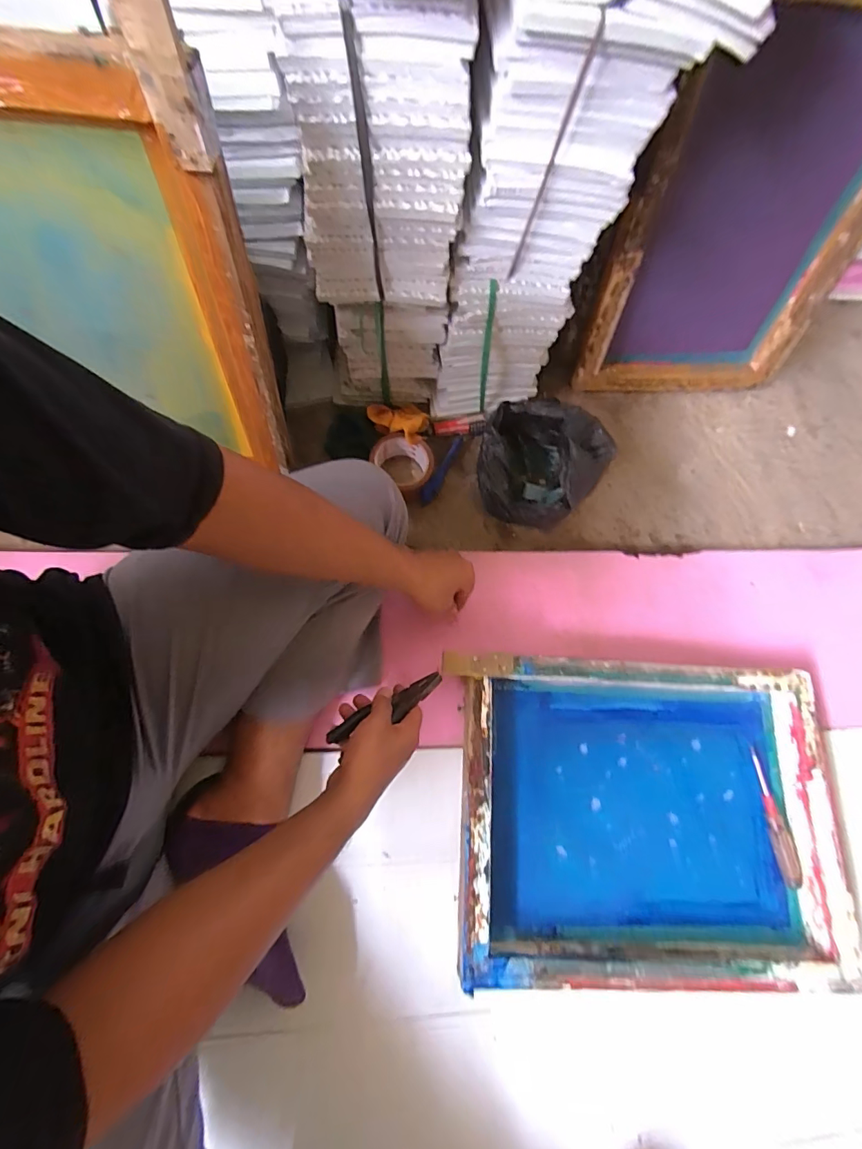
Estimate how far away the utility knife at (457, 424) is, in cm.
75.9
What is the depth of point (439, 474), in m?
0.74
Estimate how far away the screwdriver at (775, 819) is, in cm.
58.6
